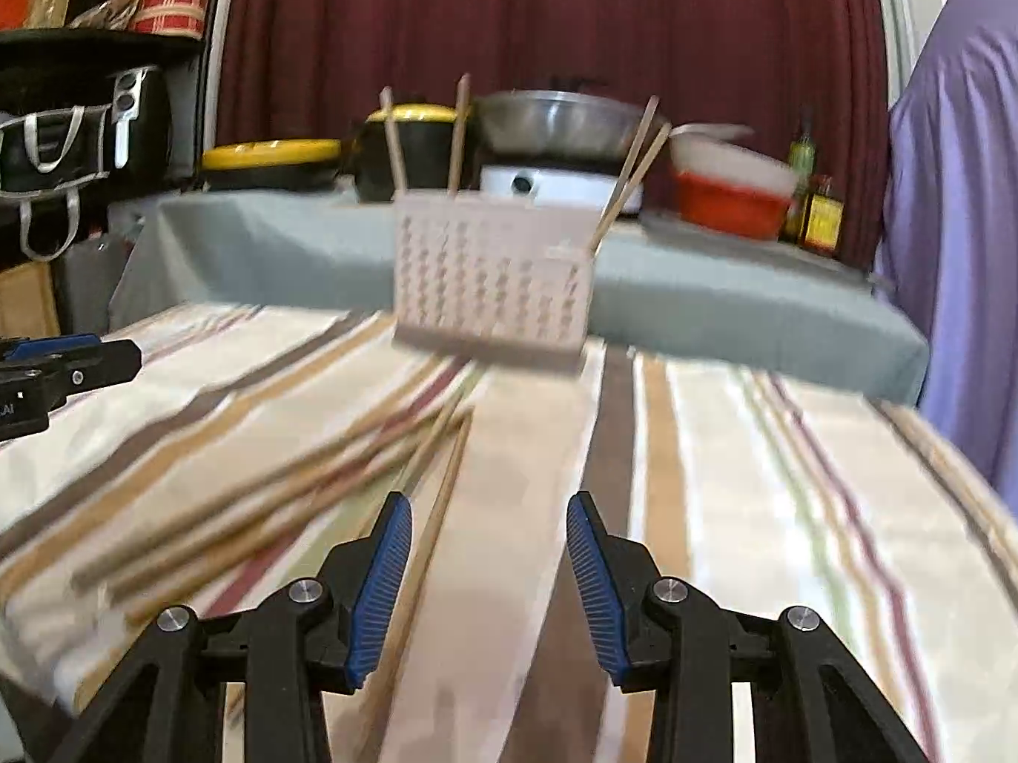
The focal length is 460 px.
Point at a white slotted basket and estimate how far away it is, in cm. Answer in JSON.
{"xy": [499, 272], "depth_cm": 37.7}
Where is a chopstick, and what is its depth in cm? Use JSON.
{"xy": [615, 211], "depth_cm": 31.9}
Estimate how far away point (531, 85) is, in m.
0.89
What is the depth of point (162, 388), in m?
0.32
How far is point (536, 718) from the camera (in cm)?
12.7
